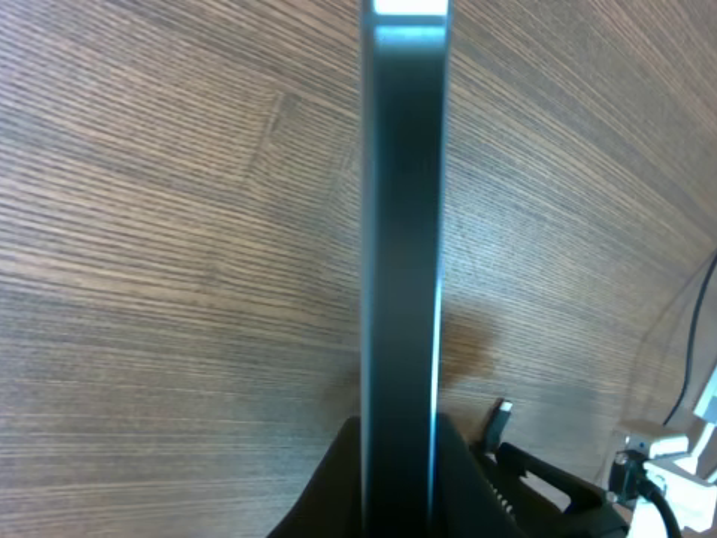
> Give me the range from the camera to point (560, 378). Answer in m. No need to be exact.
0.35
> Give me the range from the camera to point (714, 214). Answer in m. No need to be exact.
0.36
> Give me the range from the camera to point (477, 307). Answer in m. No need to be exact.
0.28
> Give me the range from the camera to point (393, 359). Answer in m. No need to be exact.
0.06
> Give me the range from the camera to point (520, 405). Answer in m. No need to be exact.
0.34
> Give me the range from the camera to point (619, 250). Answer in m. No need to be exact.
0.32
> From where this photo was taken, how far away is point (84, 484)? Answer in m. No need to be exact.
0.22
